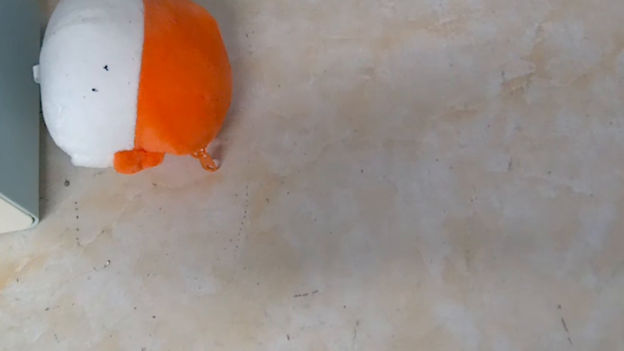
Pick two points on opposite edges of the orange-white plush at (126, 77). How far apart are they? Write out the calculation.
Physical size: about 9.2 cm
Opposite edges: (39, 63), (230, 95)
Apparent size = sqrt((230 - 39)^2 + (95 - 63)^2) = 194 px
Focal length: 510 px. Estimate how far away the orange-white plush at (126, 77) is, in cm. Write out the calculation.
Distance from the camera = focal length * physical size / apparent size = 510 * 9.2 / 194 = 24.2 cm
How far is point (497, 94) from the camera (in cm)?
28.3
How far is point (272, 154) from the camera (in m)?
0.28
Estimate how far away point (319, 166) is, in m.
0.28
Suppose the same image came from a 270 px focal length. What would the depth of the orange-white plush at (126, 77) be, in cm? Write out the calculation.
Distance from the camera = focal length * physical size / apparent size = 270 * 9.2 / 194 = 12.8 cm
